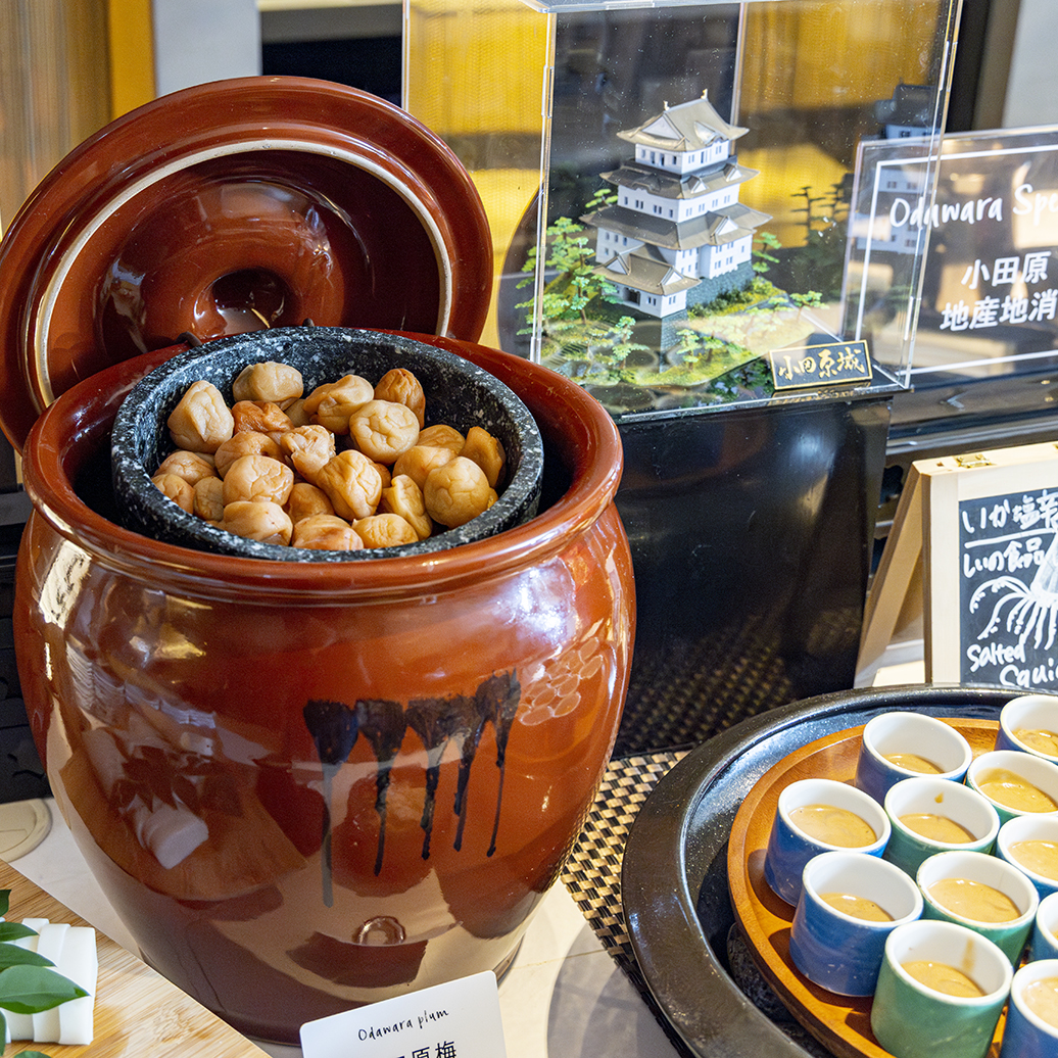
The image puts the pile of umeboshi at (326, 462) at a depth of 38.9 inches.
The clear acrylic display case at (679, 139) and the pile of umeboshi at (326, 462) sit about 11.2 inches from each other.
The real-world distance between point (552, 609) and the black stone mortar at (317, 367) is approximately 8.0 inches.
